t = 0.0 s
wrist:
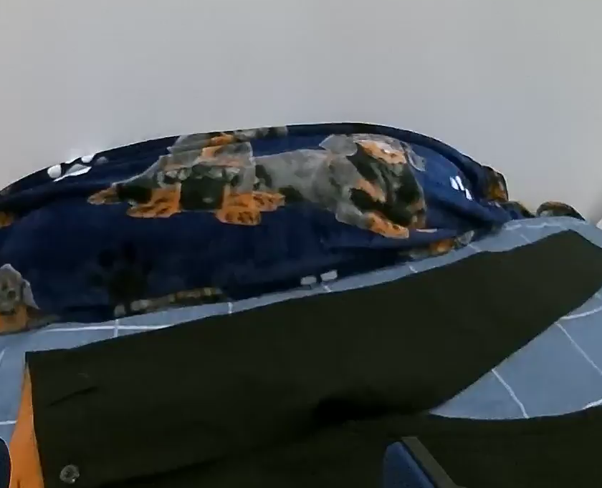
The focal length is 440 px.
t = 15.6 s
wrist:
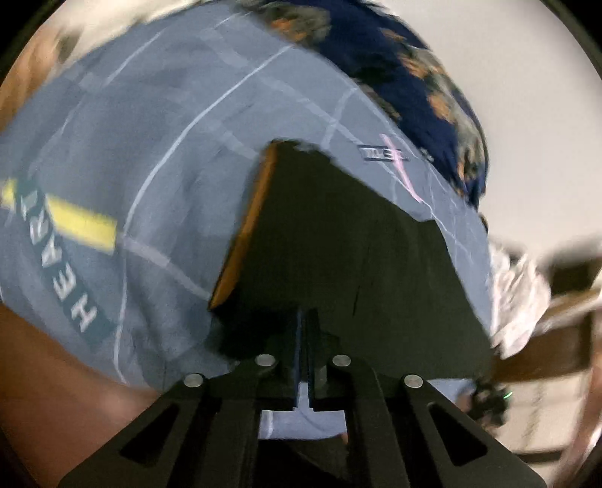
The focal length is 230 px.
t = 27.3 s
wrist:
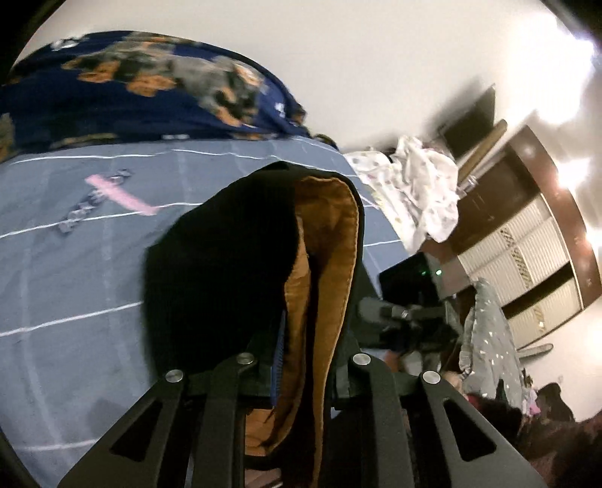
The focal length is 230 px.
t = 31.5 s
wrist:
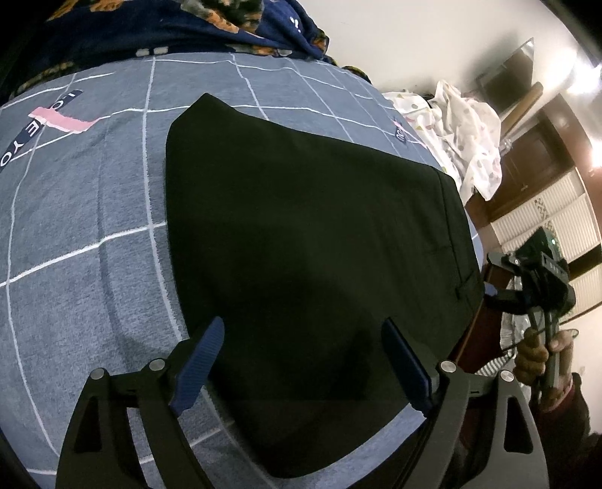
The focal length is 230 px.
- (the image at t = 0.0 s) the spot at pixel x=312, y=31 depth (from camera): 61.4 centimetres
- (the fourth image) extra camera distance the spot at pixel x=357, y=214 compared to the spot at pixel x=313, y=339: 5.5 centimetres
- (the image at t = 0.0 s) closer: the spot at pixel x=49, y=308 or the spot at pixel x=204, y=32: the spot at pixel x=49, y=308
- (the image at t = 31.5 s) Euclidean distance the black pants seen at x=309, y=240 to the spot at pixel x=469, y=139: 98.8 centimetres
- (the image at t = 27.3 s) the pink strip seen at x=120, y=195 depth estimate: 23.6 centimetres
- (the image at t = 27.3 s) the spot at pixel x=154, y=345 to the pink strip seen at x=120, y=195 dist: 20.2 centimetres
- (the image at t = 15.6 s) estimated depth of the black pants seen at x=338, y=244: 18.8 centimetres
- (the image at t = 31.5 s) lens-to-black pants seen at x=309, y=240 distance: 15.5 centimetres
